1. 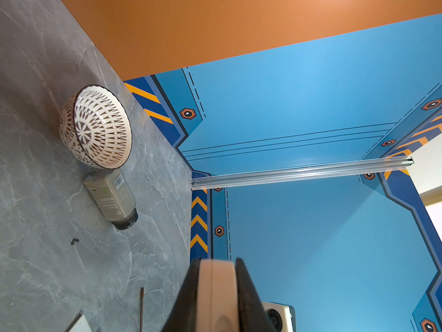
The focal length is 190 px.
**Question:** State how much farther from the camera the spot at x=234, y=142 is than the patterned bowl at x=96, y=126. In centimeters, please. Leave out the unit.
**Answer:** 36

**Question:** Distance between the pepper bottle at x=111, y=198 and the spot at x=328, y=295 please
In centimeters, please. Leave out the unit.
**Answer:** 79

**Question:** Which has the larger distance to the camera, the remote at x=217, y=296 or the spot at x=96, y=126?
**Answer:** spot at x=96, y=126

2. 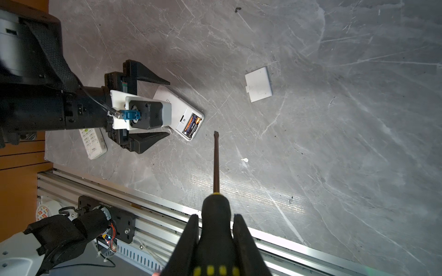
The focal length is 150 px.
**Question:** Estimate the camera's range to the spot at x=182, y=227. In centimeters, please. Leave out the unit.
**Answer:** 36

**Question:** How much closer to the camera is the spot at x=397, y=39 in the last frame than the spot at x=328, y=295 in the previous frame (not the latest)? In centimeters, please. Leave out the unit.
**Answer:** 47

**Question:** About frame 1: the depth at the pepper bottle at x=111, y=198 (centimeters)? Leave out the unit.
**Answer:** 30

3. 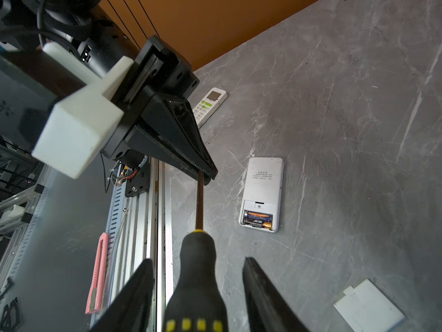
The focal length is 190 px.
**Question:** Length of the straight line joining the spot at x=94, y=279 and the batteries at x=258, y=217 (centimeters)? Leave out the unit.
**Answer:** 35

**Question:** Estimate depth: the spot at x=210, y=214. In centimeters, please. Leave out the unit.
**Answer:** 36

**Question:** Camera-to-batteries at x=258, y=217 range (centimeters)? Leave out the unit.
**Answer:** 31

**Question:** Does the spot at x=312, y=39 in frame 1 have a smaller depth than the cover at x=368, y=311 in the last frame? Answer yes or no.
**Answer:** No

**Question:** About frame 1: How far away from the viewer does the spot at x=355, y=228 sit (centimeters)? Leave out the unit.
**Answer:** 76

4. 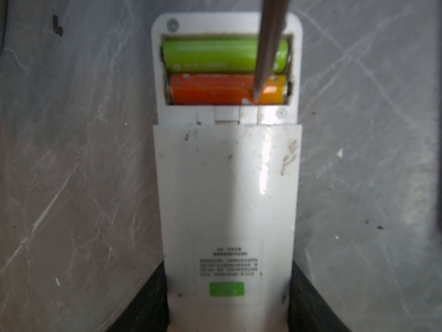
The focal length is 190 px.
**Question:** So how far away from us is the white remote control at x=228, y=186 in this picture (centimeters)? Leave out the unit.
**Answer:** 7

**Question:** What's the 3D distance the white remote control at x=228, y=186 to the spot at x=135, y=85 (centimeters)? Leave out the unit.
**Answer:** 9

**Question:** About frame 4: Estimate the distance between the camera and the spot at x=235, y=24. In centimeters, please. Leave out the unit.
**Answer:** 6

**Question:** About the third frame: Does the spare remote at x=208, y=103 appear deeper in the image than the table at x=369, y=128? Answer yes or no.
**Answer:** Yes

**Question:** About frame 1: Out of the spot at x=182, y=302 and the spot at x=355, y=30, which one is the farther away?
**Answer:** spot at x=355, y=30

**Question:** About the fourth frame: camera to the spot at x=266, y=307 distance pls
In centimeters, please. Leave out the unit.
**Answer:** 8

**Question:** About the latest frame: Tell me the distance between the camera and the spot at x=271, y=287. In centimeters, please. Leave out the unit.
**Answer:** 8

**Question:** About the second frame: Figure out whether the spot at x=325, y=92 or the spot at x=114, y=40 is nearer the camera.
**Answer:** spot at x=325, y=92

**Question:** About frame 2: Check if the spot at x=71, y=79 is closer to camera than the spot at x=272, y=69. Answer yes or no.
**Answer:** Yes

